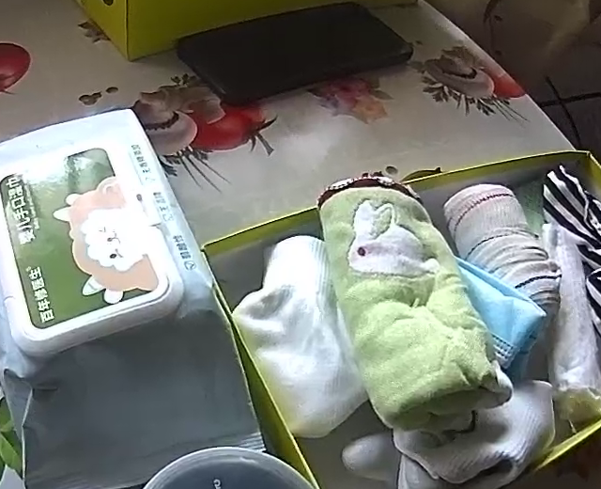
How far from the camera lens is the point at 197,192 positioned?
317mm

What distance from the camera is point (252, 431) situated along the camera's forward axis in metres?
0.218

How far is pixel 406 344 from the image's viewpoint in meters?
0.207

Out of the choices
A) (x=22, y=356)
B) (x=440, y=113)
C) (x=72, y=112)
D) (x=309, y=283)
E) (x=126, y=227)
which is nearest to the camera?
(x=22, y=356)

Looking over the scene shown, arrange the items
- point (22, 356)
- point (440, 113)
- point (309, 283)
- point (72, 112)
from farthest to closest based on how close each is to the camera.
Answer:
point (440, 113), point (72, 112), point (309, 283), point (22, 356)

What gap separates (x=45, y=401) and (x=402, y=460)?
139 mm

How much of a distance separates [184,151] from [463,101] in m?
0.215

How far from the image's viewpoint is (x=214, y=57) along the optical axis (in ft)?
1.238

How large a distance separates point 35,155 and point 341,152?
0.185m

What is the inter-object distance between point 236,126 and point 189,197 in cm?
6.5

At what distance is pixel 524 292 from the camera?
0.264 m

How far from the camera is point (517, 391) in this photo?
23.5 centimetres

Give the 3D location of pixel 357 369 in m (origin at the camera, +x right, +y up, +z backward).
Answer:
(0.023, -0.049, -0.228)

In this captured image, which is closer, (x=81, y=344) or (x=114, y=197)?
(x=81, y=344)

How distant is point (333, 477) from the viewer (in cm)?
22.4

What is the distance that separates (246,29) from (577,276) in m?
0.275

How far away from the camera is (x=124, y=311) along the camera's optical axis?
0.635 ft

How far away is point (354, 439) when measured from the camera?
0.231 meters

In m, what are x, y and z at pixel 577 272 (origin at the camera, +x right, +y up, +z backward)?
(0.152, -0.007, -0.294)

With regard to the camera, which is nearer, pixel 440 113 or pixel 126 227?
pixel 126 227

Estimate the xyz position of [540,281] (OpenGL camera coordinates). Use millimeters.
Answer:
(117, -12, -266)

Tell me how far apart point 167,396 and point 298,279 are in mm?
77

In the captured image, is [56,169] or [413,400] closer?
[413,400]
